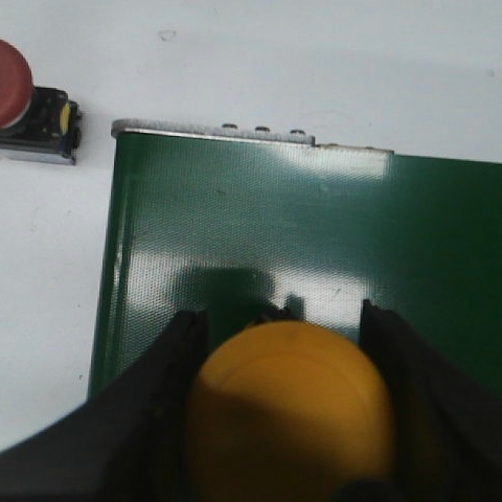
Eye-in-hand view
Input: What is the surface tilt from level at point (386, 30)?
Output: 0 deg
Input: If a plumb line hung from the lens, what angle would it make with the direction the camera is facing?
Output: 5 deg
